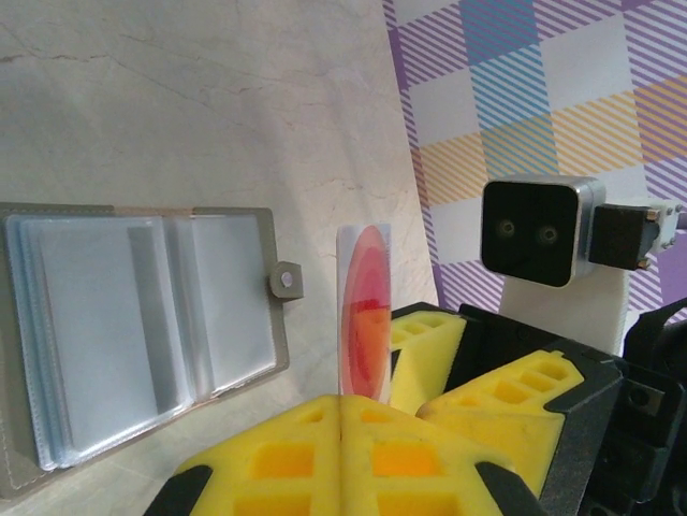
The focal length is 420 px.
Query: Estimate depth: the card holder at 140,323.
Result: roughly 7.3 inches
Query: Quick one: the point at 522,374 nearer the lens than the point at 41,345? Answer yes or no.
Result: yes
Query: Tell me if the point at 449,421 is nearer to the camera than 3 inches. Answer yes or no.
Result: no
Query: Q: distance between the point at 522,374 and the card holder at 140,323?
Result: roughly 6.1 inches
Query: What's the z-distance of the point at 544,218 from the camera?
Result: roughly 6.3 inches
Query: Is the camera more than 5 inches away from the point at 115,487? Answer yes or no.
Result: yes
